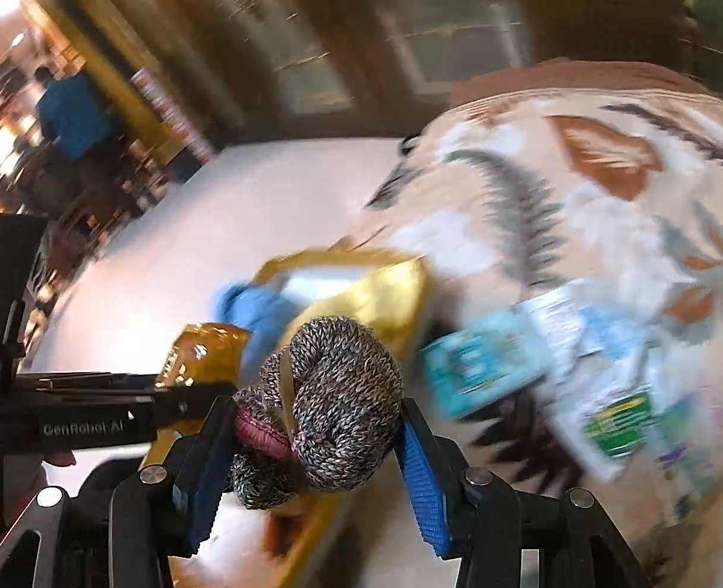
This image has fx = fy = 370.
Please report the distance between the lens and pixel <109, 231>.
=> 247.2 centimeters
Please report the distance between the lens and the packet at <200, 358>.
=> 19.8 centimeters
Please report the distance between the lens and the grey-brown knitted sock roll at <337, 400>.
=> 10.5 centimeters
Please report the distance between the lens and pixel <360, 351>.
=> 11.3 centimeters
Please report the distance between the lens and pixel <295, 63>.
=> 134.9 centimeters
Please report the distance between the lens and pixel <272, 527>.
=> 20.9 centimeters
